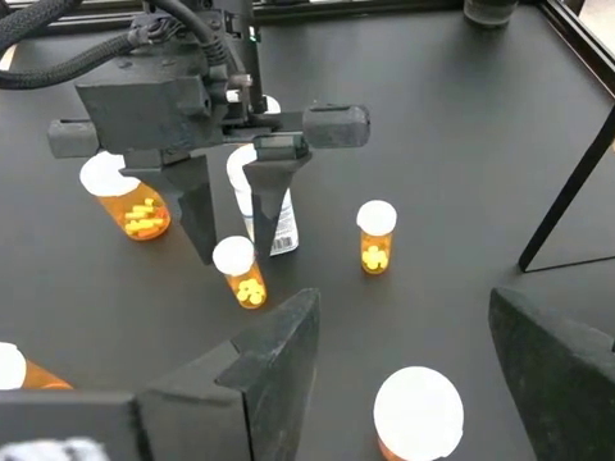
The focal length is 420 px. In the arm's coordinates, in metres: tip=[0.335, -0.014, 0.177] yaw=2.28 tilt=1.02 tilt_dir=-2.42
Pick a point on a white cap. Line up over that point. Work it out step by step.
White cap: pixel (418, 404)
Going straight down, the gripper lands at: (389, 419)
Offset right in the image ≈ 0.015 m
Offset up in the image ≈ 0.007 m
Image right, in the arm's axes = (cos(yaw), sin(yaw)) = (cos(2.28), sin(2.28)) = (-0.651, 0.759)
Image up, in the arm's axes = (-sin(yaw), cos(yaw)) = (-0.759, -0.651)
Move = offset right · image right + offset up · image up = 0.015 · (-0.651, 0.759) + 0.007 · (-0.759, -0.651) = (-0.015, 0.007) m
Target = tip + move = (0.335, -0.014) + (-0.015, 0.007) = (0.320, -0.007) m
Distance to move = √((-0.015)² + 0.007²) = 0.017 m
Lined up before the move (within 0.02 m)? 0.017 < 0.02, so yes
